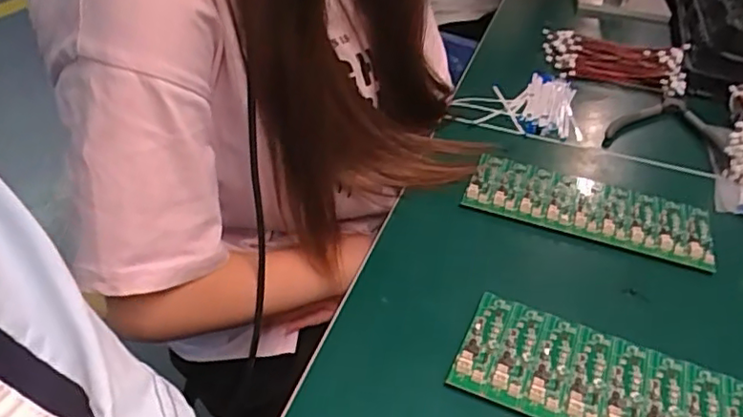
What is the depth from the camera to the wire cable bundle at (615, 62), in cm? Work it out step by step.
Edges: (543, 54), (686, 72)
Actual span across the view ≈ 17.2 cm
Apparent span = √((686 - 543)² + (72 - 54)²) = 144 px
Focal length ≈ 610 px
Depth = focal length · actual span / apparent span = 610 · 17.2 / 144 = 72.9 cm
